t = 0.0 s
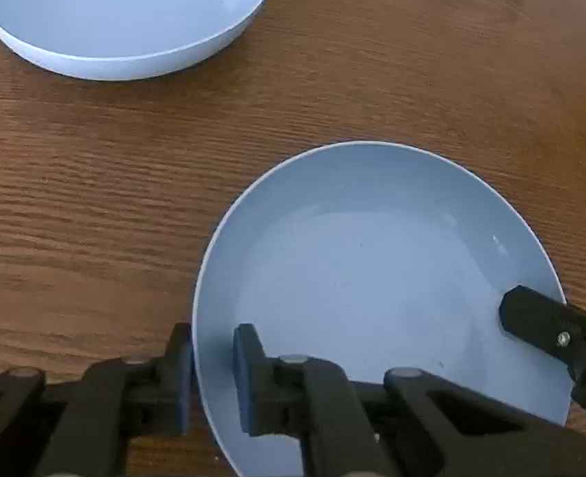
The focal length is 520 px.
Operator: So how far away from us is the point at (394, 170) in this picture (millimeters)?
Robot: approximately 202 millimeters
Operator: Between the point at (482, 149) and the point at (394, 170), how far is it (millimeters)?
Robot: approximately 82 millimeters
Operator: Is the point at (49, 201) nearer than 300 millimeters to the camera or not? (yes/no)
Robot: yes
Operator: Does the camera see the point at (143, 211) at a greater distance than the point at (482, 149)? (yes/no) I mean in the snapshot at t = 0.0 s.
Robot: no
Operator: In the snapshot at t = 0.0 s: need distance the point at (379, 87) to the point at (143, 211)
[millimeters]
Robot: approximately 137 millimeters
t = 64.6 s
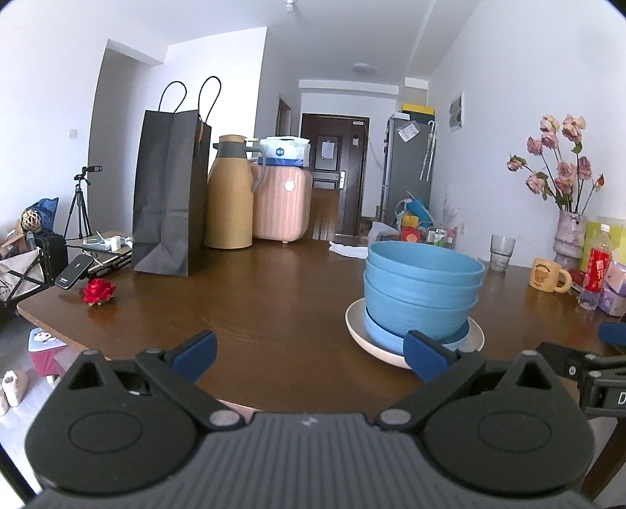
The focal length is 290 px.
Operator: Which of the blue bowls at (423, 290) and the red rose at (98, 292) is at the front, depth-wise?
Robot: the blue bowls
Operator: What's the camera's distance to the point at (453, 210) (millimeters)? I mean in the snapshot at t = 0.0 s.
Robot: approximately 207 millimeters
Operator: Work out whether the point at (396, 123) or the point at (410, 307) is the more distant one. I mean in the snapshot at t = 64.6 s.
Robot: the point at (396, 123)
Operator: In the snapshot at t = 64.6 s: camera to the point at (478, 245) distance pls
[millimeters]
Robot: approximately 1785 millimeters
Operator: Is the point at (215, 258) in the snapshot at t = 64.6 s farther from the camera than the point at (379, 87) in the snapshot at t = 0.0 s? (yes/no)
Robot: yes
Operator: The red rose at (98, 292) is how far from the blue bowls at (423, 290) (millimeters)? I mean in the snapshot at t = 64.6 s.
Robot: approximately 463 millimeters
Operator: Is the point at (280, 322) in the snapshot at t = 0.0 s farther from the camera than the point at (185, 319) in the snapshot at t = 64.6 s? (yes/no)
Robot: no
